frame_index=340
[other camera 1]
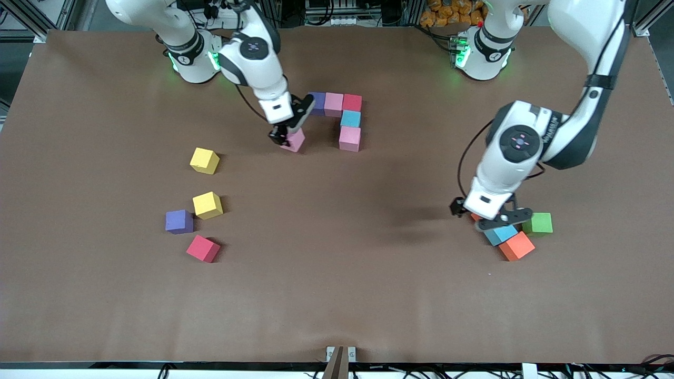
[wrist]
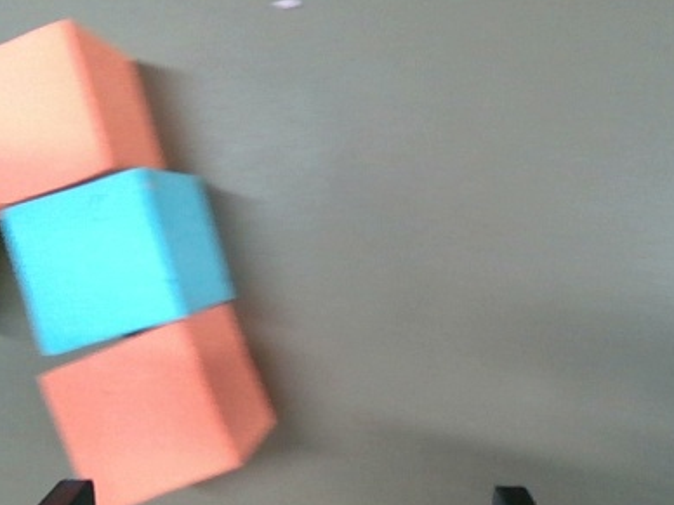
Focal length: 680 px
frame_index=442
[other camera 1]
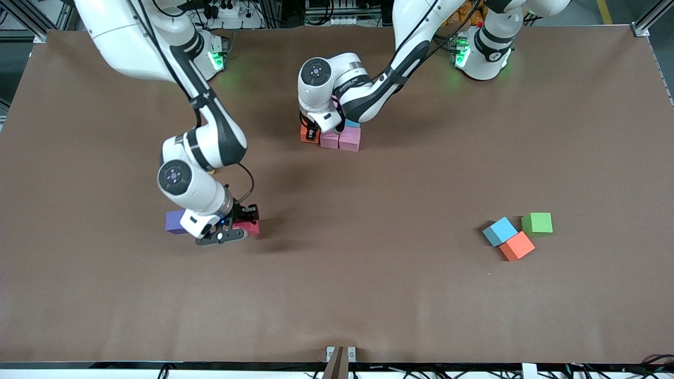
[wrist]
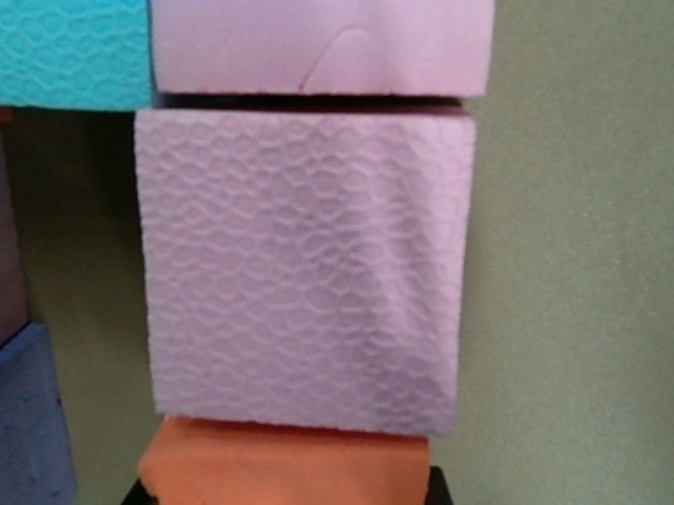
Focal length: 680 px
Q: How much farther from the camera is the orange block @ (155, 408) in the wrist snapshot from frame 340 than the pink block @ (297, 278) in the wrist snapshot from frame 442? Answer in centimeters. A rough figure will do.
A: 13 cm
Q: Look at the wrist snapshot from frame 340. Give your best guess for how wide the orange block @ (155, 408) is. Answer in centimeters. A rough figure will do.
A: About 6 cm
